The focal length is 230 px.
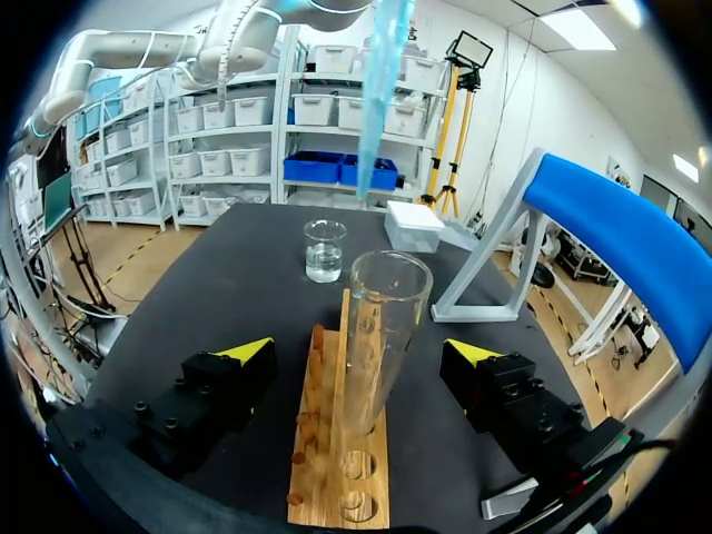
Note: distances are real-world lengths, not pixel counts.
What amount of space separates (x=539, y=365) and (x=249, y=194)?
7.254ft

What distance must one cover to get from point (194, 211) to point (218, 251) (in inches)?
79.52

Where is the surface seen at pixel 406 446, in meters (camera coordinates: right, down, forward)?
(0.045, 0.182, 0.172)

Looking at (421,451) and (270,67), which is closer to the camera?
(421,451)

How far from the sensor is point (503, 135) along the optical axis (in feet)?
6.171

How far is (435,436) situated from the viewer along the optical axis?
0.181 metres

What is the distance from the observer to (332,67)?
1227 mm

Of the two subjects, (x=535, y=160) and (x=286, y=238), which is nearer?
(x=535, y=160)

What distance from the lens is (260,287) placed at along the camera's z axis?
34.2 centimetres

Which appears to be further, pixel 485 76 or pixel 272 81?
pixel 485 76

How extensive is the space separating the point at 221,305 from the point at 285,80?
1.682 meters

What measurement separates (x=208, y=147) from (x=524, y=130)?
3.405m

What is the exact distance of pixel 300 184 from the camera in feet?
5.472

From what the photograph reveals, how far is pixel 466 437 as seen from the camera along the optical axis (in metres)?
0.176

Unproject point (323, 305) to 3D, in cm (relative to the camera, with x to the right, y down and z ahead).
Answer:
(-5.4, 6.5, 33.1)

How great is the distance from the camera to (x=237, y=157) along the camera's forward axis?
5.111 feet

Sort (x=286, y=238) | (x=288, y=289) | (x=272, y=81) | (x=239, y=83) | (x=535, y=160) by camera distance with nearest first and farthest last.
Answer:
(x=535, y=160) → (x=288, y=289) → (x=286, y=238) → (x=239, y=83) → (x=272, y=81)

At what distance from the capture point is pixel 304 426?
5.28 inches

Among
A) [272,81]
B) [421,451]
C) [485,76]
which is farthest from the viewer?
[485,76]

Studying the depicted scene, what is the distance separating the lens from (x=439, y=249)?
51.2 centimetres

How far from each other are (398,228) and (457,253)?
16.4cm

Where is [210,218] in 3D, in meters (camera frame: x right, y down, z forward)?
(-1.398, -0.385, 1.846)

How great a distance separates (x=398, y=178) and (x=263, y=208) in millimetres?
1408
